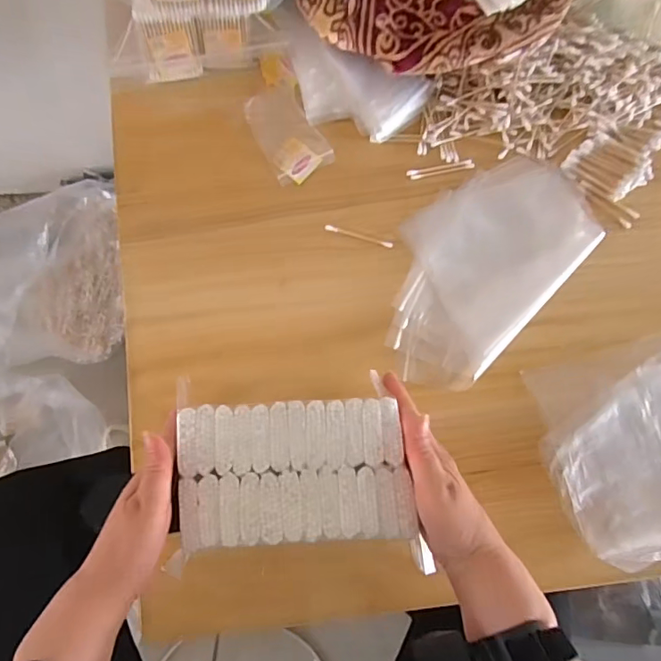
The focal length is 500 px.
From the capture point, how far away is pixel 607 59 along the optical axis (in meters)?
0.59

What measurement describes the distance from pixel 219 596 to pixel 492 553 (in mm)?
245

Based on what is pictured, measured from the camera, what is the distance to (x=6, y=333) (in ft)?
2.58

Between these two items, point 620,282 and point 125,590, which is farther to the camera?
point 620,282

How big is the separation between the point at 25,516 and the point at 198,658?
54.0 centimetres

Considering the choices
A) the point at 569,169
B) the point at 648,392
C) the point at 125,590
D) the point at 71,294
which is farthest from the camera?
the point at 71,294

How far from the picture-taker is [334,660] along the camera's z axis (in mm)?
870

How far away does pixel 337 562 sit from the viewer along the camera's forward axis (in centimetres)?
47.0

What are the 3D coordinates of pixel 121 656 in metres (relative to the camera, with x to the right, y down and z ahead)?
(-0.202, 0.316, 0.431)

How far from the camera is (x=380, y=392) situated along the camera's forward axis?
47.8 cm

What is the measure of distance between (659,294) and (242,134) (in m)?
0.48

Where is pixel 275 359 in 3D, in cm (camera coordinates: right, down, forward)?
(-5.8, 3.1, 49.3)

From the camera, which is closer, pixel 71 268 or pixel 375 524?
pixel 375 524

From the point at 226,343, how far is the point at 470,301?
0.838 ft

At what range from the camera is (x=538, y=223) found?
1.885ft

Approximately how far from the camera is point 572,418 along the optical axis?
51.0 cm

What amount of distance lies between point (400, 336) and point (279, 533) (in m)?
0.23

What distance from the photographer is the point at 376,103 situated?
55.9 centimetres

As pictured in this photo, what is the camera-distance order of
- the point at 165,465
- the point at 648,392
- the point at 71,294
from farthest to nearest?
the point at 71,294, the point at 648,392, the point at 165,465

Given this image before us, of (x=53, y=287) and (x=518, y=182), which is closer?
(x=518, y=182)

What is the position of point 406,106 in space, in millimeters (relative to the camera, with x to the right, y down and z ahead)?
(75, -234, 573)

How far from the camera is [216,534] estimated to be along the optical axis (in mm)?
368

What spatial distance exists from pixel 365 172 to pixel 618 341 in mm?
316
